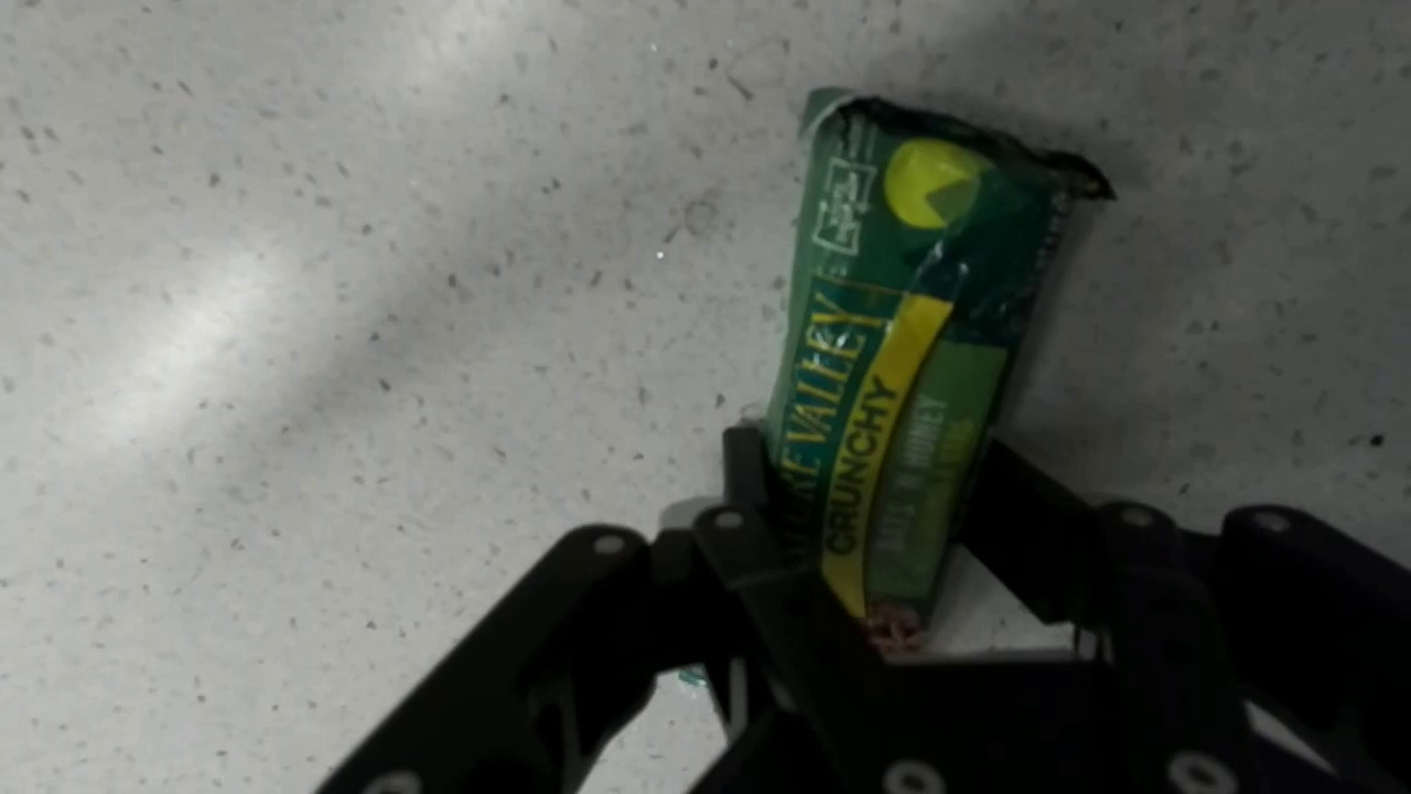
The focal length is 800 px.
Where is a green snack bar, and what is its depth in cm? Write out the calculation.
Location: (900, 365)
Edges: (793, 542), (970, 124)
Span in the image = √((970 − 793)² + (542 − 124)²) = 454 px
Real span ≈ 7.6 cm
Depth = focal length × real span ÷ span in the image = 800 × 7.6 ÷ 454 = 13.4 cm
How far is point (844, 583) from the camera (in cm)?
14.5
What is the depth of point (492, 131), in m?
0.153
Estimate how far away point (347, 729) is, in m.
0.221
